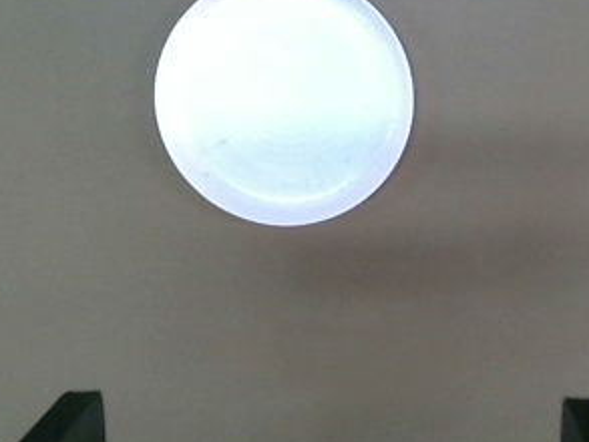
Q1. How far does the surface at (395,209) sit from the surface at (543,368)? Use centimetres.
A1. Approximately 17.3 cm.

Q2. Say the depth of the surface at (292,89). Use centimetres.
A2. Approximately 56.3 cm.

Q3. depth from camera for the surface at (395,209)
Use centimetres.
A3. Approximately 58.5 cm.

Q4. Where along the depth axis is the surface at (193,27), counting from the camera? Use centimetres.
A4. Approximately 55.5 cm.

